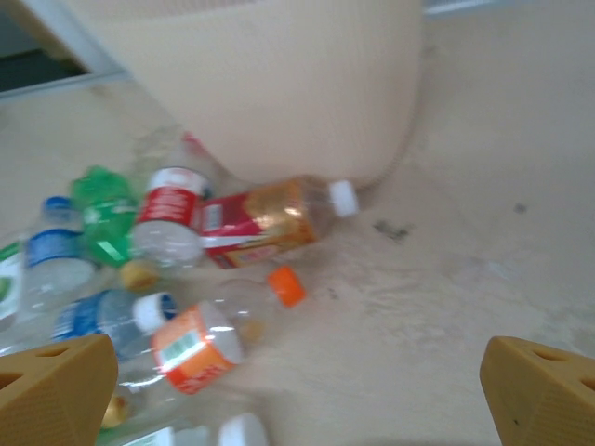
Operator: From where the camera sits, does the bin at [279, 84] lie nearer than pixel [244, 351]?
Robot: yes
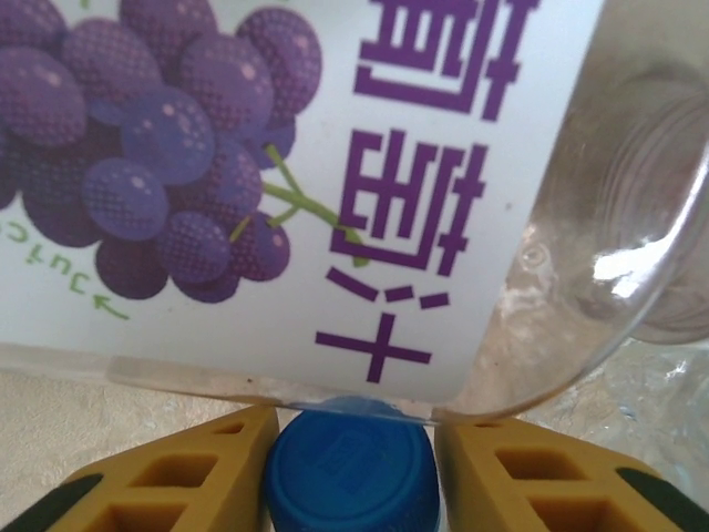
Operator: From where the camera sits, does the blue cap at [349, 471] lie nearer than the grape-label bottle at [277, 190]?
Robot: no
